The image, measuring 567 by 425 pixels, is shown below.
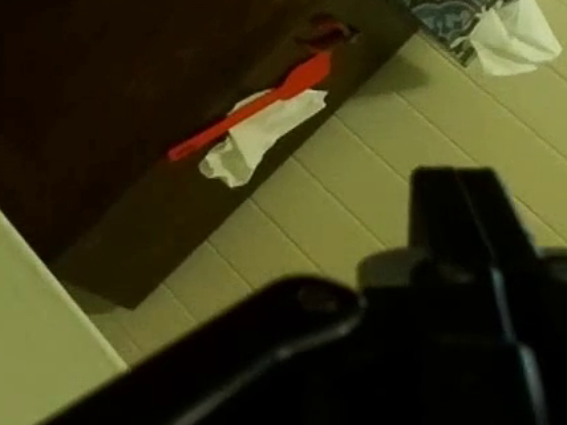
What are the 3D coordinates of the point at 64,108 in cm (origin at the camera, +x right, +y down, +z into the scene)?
(-22.4, -10.7, 99.1)

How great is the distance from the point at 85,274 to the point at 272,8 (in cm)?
36.5

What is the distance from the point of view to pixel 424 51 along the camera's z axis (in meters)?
1.334

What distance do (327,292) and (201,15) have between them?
36.14 inches

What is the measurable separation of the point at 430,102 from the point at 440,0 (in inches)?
9.38

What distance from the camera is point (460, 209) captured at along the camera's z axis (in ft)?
0.496

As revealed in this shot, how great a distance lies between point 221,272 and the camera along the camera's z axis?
1.286 meters

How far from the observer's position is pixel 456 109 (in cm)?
130.3

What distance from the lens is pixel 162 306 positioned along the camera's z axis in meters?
1.284

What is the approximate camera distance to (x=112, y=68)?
0.994 metres

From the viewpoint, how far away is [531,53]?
114.6 cm

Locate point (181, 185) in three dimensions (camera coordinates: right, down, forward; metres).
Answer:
(-0.118, -0.033, 1.124)

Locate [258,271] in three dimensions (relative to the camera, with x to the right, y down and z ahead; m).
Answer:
(-0.033, 0.075, 1.281)

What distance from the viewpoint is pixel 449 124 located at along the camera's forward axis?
1.299 metres

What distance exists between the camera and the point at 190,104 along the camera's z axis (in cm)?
104.0
